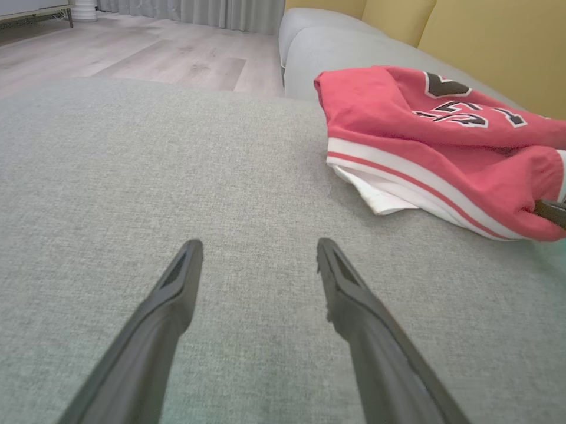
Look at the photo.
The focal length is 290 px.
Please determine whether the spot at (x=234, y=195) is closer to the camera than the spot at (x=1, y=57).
yes
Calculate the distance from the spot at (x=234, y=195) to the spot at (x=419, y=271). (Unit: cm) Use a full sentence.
The distance separating the spot at (x=234, y=195) and the spot at (x=419, y=271) is roughly 12.5 cm.
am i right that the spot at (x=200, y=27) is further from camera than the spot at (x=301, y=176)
yes
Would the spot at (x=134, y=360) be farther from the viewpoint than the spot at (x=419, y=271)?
no
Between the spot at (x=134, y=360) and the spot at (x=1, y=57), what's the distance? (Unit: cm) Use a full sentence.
Measured point to point, the spot at (x=134, y=360) and the spot at (x=1, y=57) are 222.0 cm apart.
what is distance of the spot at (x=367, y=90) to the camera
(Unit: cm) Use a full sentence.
By my estimate, the spot at (x=367, y=90) is 22.3 cm from the camera.
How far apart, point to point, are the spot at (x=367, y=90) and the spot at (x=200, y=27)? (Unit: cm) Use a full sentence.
A straight line from the spot at (x=367, y=90) to the spot at (x=200, y=27) would be 339.1 cm long.
